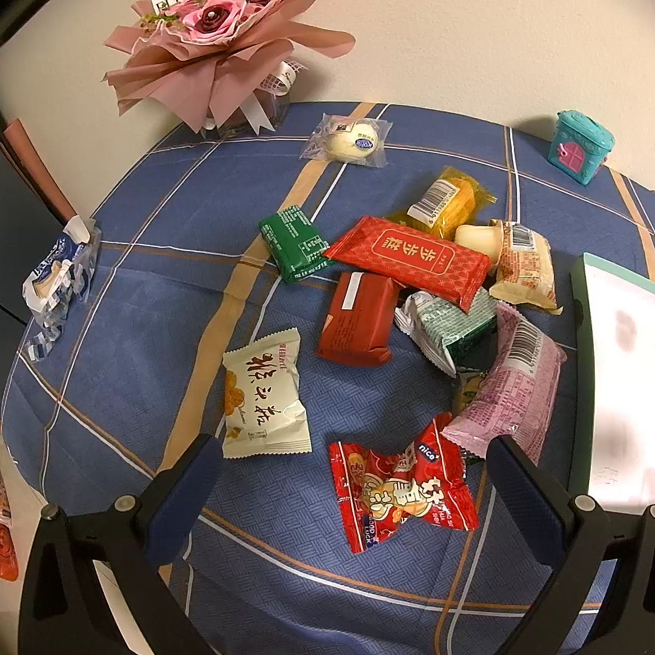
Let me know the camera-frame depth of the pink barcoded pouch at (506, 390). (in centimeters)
14.9
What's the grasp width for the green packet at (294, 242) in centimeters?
4.4
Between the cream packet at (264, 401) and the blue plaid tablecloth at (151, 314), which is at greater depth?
blue plaid tablecloth
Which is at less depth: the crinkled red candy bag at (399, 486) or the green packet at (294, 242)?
crinkled red candy bag
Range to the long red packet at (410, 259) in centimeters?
22.3
